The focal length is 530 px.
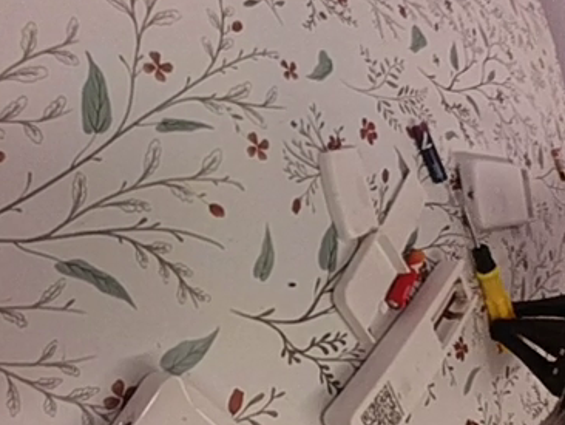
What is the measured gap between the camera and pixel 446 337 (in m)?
0.310

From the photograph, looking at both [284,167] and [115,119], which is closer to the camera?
[115,119]

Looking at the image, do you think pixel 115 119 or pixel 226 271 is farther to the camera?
pixel 226 271

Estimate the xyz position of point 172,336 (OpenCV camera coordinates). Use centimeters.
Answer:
(-4.4, 5.0, 20.5)

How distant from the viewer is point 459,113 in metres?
0.414

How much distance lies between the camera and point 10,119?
0.173 metres

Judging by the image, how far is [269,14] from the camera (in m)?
0.277

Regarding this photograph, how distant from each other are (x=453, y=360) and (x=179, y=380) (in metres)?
0.227

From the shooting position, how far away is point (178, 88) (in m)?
0.228

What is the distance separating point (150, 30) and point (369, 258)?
0.168 meters

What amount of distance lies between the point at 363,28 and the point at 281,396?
0.785 ft

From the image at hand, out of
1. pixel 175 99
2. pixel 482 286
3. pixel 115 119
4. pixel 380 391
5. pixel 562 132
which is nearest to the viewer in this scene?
pixel 115 119

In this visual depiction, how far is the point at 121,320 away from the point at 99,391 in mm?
29

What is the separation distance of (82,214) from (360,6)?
246 millimetres

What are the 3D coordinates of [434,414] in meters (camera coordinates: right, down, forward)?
(0.101, 0.132, 0.320)

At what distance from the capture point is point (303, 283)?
0.848 feet

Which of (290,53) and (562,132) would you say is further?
(562,132)

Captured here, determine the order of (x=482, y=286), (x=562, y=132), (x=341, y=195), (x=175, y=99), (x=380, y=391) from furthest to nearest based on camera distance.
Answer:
(x=562, y=132), (x=482, y=286), (x=341, y=195), (x=380, y=391), (x=175, y=99)

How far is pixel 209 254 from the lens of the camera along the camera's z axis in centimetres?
22.4

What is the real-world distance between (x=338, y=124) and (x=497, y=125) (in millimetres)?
241

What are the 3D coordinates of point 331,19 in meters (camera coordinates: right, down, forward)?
(0.031, -0.121, 0.315)

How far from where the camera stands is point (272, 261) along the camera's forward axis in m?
0.248

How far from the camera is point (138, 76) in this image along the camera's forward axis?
0.704 ft
